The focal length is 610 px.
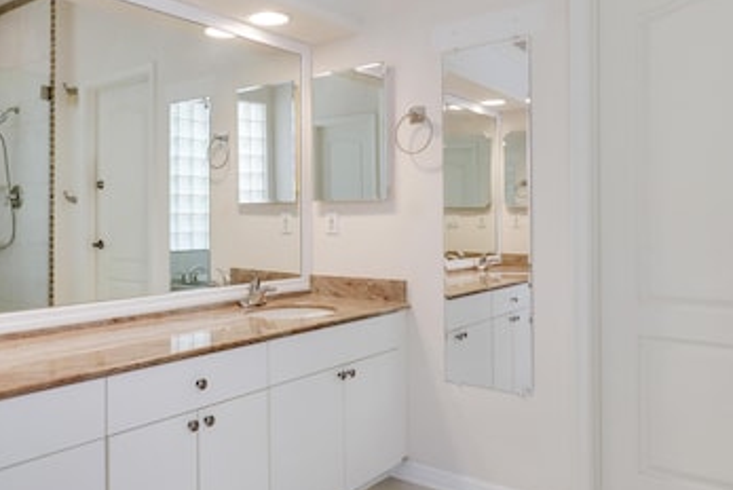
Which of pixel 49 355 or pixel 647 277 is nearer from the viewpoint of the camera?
pixel 49 355

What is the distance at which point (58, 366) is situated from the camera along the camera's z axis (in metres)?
1.55

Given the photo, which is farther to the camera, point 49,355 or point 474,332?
point 474,332

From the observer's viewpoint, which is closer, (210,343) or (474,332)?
(210,343)

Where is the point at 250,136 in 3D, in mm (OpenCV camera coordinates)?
(-574, -528, 2913)

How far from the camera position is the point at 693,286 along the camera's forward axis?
245 cm

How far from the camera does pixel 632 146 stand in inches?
99.1

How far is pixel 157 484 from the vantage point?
170cm

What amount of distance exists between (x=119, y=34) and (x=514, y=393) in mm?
2164

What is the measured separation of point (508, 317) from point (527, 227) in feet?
1.29

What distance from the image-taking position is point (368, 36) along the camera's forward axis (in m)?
2.99

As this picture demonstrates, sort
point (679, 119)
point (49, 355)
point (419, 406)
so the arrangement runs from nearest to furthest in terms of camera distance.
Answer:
1. point (49, 355)
2. point (679, 119)
3. point (419, 406)

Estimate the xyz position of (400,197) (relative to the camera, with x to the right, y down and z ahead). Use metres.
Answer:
(0.14, -0.23, 2.94)

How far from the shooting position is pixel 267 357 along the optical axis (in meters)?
2.11

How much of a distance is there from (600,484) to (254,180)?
1930 mm

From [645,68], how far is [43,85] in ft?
7.36

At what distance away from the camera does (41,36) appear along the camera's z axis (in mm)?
2043

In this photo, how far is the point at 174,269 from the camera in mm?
2553

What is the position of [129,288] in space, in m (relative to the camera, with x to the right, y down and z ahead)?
(-0.95, 0.17, 2.34)

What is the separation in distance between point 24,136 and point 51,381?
107 cm

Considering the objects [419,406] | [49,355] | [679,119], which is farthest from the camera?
[419,406]

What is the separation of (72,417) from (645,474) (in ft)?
6.92

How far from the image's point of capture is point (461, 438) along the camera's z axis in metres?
2.82
